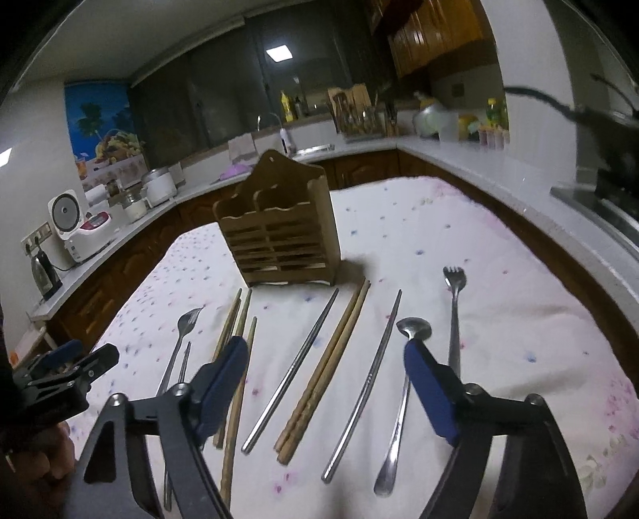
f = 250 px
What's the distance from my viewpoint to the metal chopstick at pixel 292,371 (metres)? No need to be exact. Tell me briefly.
About 0.23 metres.
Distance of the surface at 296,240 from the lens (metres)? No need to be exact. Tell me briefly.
0.30 metres, roughly.
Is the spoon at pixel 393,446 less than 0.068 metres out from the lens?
No.
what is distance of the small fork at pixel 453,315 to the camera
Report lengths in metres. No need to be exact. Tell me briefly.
Depth: 0.23 metres.
